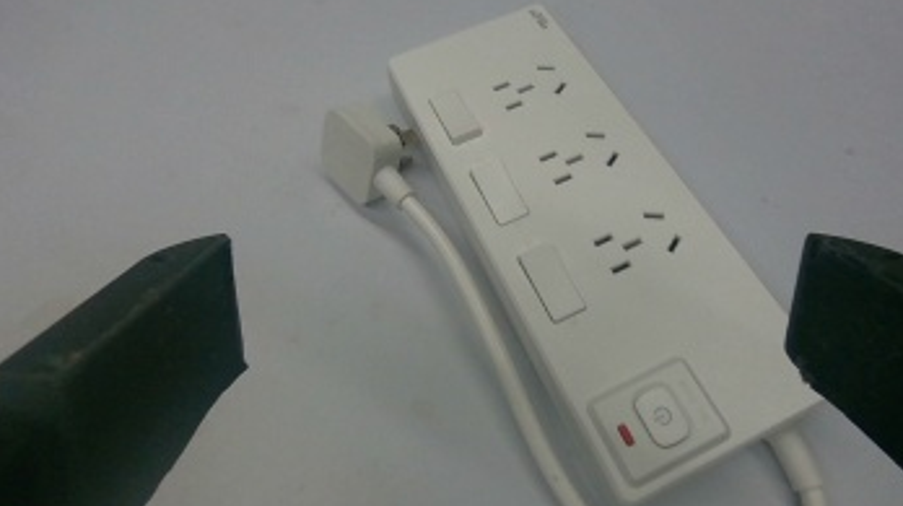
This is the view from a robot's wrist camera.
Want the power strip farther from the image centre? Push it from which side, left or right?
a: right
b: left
b: left
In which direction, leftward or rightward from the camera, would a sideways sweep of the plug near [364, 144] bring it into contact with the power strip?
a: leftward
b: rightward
b: rightward
